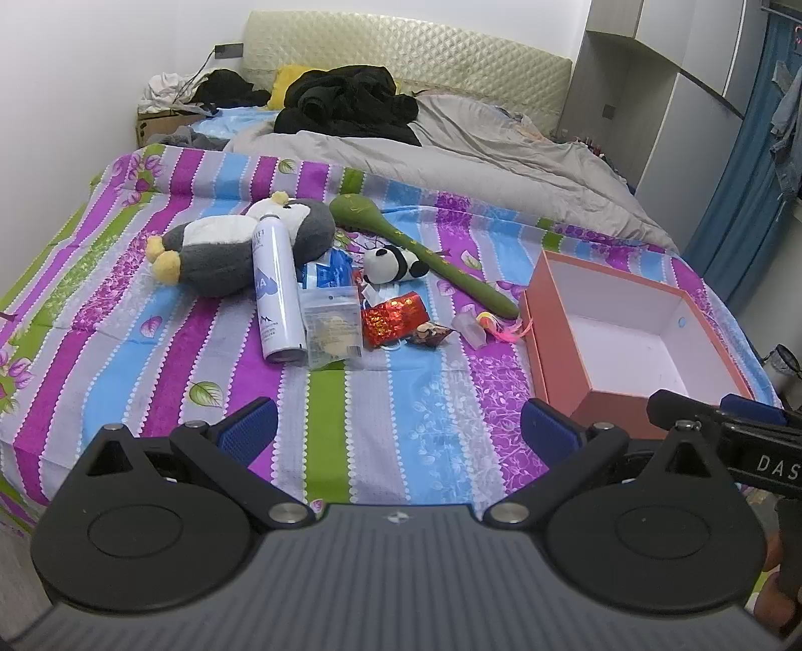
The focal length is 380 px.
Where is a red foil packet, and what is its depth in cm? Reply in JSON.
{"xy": [394, 318], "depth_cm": 53.3}
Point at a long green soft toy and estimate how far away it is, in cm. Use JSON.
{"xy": [426, 250], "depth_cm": 68.4}
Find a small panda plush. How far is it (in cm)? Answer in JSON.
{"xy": [394, 263], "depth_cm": 60.9}
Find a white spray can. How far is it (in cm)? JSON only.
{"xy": [275, 290], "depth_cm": 47.3}
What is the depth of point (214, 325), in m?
0.50
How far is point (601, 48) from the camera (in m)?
1.55
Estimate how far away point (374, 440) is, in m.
0.41
